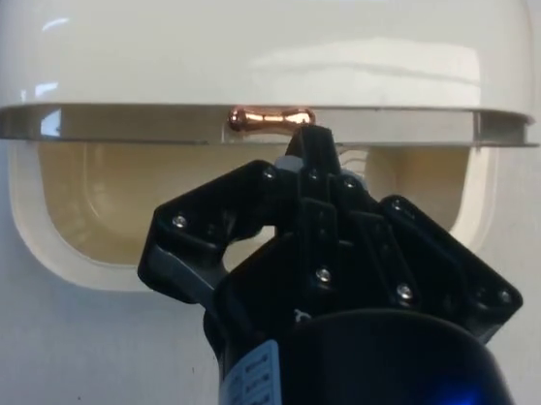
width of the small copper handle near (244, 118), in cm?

Roughly 1.2 centimetres

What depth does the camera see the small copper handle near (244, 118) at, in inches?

Roughly 12.0 inches

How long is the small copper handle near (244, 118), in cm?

Roughly 4.5 centimetres

